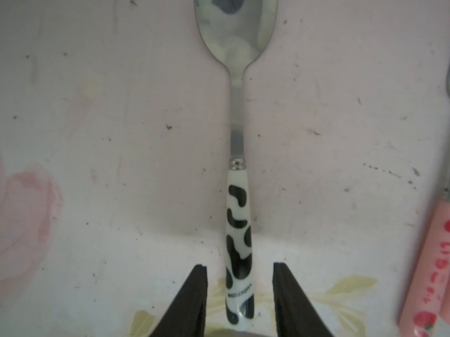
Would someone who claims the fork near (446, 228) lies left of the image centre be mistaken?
Yes.

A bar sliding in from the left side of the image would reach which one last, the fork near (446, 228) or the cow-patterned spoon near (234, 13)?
The fork.

